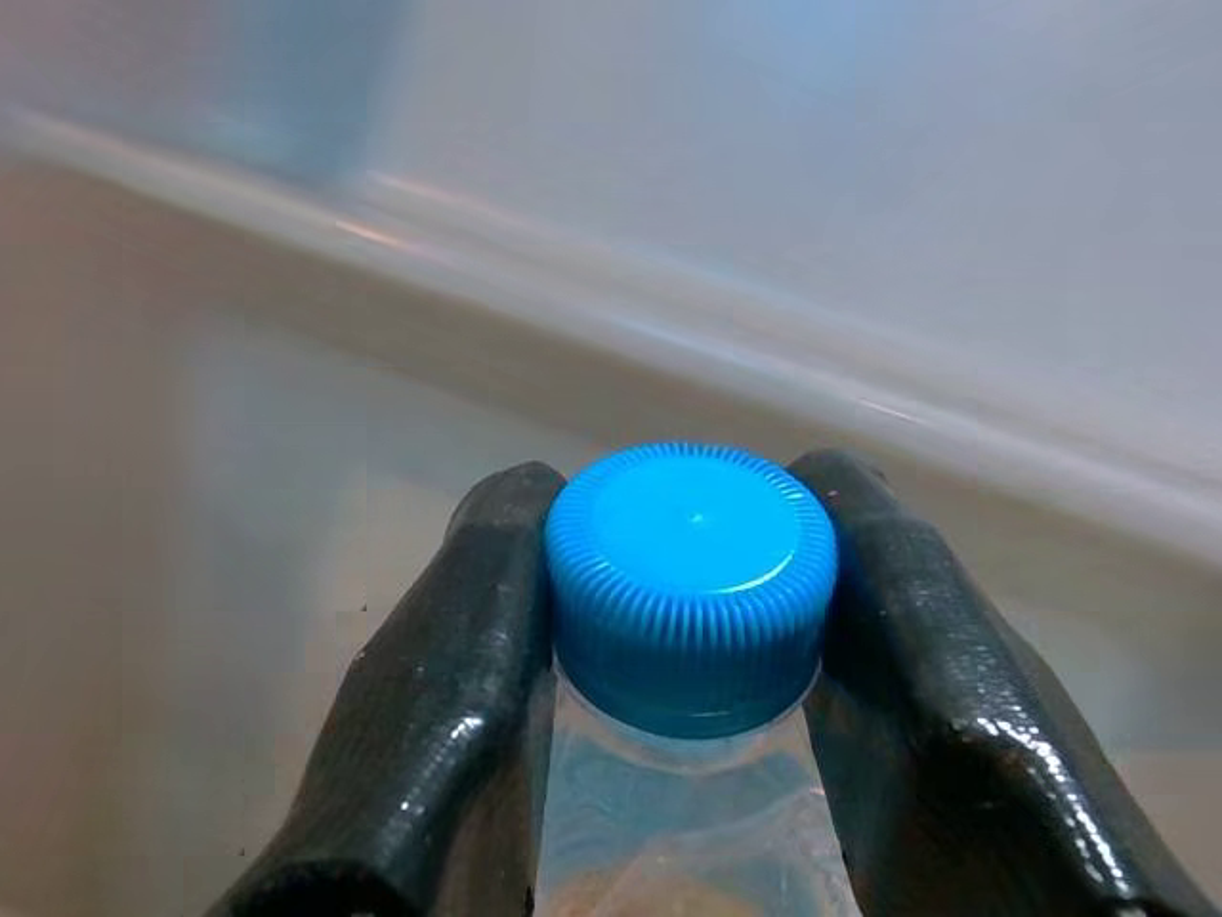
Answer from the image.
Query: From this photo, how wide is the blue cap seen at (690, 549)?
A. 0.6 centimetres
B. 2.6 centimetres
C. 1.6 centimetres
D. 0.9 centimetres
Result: B
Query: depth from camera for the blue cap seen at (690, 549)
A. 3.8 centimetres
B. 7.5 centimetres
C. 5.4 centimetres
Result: B
